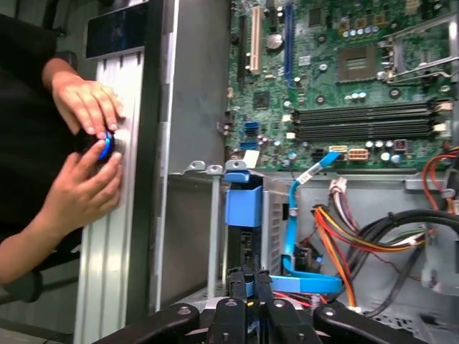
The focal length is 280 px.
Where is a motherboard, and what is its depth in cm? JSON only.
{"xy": [353, 78], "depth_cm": 31.9}
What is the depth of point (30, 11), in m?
1.927
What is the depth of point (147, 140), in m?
0.230
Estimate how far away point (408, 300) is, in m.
0.289
